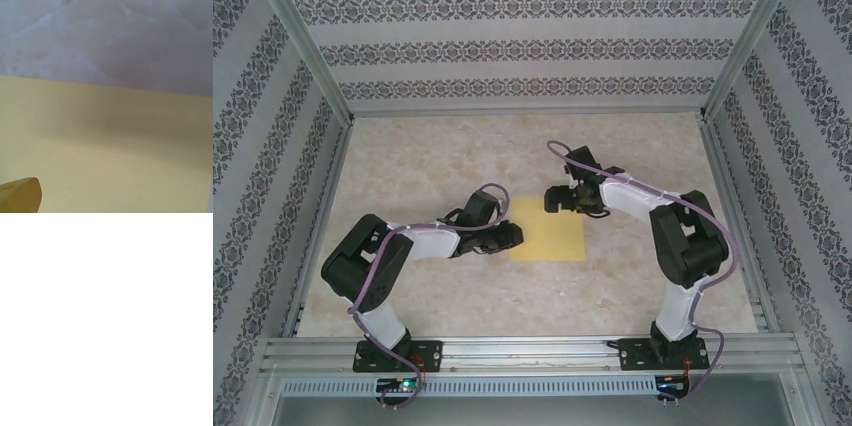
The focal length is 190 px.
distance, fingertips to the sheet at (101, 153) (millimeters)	42
